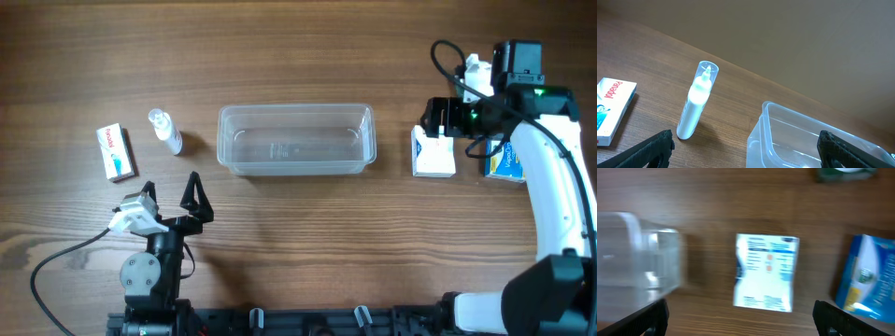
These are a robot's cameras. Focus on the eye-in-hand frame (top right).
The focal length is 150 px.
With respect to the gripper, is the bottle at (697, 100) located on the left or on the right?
left
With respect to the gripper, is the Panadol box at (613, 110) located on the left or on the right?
left
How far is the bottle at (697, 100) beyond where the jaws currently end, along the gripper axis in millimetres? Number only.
112
